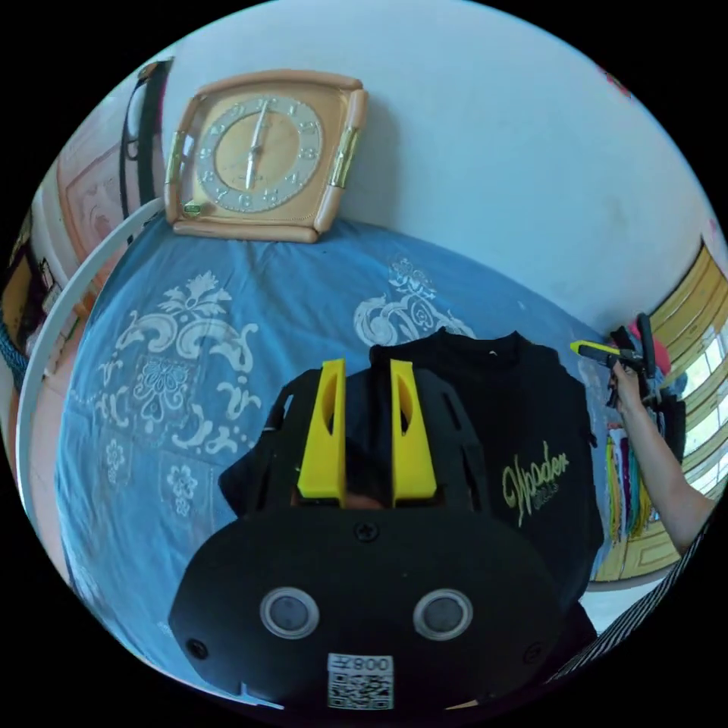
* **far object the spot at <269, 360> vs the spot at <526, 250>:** spot at <526, 250>
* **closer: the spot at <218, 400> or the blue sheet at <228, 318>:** spot at <218, 400>
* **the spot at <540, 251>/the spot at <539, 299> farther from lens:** spot at <539, 299>
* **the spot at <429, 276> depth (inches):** 19.8
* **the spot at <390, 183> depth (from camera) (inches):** 17.8
